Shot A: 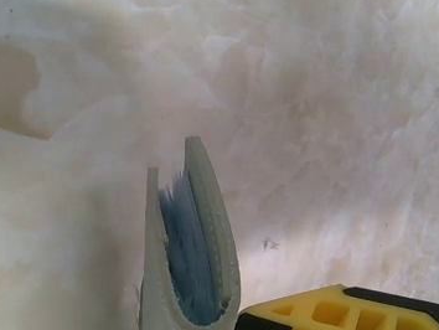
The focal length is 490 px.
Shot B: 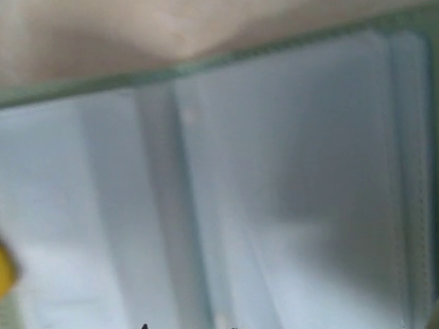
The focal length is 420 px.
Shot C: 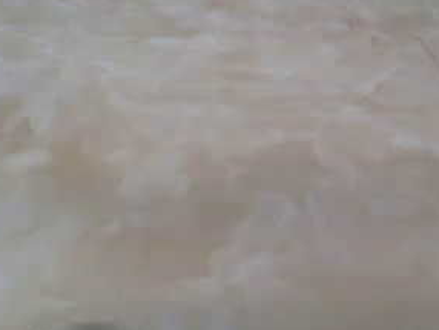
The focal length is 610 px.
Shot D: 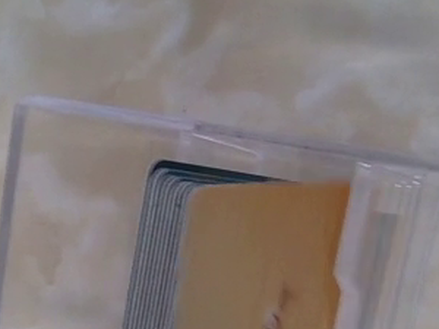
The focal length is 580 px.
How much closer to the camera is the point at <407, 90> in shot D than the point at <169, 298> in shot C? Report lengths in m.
0.055 m
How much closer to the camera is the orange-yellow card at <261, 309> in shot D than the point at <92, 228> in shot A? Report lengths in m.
0.054 m
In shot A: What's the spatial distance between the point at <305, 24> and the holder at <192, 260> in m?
0.169 m
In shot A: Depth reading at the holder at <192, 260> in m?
0.102 m
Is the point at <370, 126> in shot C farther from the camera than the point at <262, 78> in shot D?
yes
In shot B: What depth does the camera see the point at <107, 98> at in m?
0.122 m
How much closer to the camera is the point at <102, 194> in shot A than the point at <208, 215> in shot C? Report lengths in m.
0.069 m
